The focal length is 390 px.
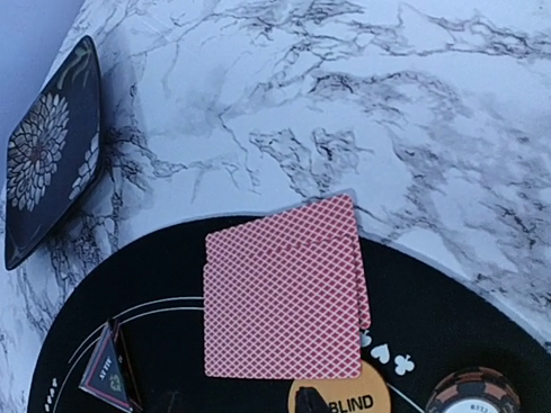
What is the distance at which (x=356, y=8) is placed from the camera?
20.7 centimetres

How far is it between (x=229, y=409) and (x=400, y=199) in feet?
0.448

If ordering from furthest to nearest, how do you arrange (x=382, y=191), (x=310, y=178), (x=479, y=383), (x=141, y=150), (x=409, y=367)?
(x=141, y=150), (x=310, y=178), (x=382, y=191), (x=409, y=367), (x=479, y=383)

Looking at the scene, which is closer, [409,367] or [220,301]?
[409,367]

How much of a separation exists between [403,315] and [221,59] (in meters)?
0.202

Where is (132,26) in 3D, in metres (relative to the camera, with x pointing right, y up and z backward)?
(-0.140, 0.183, -0.344)

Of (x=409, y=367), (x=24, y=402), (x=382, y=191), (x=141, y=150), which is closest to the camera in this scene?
(x=409, y=367)

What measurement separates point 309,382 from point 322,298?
3.9cm

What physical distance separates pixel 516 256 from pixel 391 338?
63 mm

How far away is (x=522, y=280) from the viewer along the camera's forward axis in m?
0.134

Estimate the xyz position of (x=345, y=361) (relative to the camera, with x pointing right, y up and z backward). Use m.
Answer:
(0.032, -0.067, -0.159)

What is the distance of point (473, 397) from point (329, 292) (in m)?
0.080

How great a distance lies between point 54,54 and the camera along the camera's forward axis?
0.488m

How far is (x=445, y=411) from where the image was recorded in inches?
4.84

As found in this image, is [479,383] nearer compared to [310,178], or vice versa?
[479,383]

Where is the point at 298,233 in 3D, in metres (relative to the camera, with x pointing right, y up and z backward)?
(0.011, -0.013, -0.190)

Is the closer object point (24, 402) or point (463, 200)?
point (463, 200)

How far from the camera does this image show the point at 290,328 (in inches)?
7.05

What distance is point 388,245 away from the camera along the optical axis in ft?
0.554

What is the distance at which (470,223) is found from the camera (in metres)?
0.151

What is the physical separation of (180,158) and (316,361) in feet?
0.519

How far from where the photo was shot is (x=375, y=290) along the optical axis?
6.46 inches

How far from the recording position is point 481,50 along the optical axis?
0.533 ft
